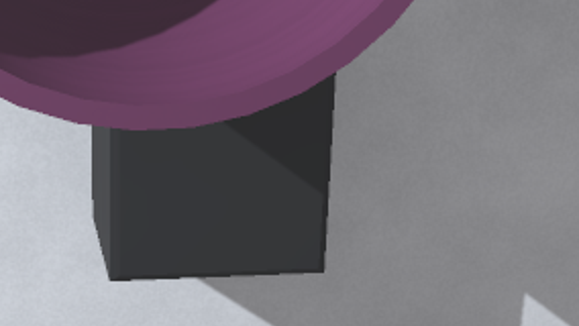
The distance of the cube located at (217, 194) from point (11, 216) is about 5.4 centimeters.
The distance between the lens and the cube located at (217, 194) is 22.0 centimeters.
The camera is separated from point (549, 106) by 27.3 centimeters.
